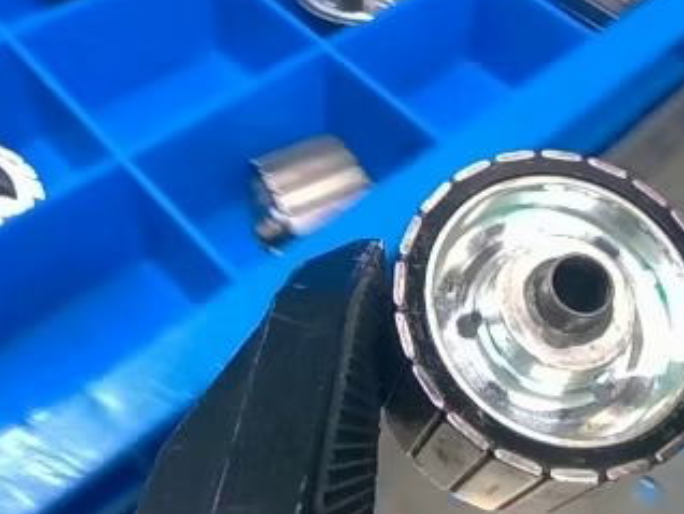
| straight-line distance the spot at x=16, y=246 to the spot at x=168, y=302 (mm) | 38 |
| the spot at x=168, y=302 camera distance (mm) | 211 |
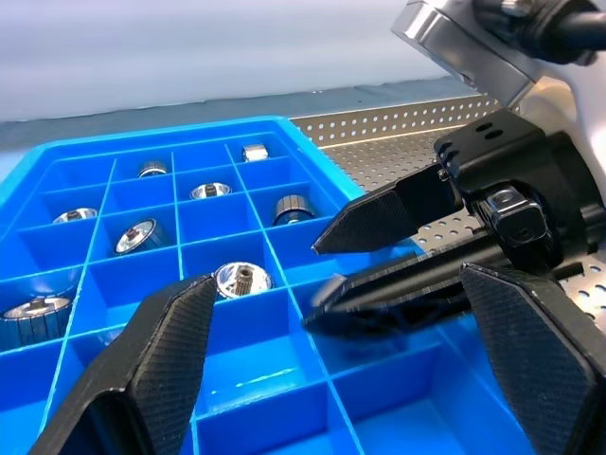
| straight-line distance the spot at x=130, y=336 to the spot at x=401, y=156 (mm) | 407 |
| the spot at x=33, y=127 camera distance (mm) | 556 |
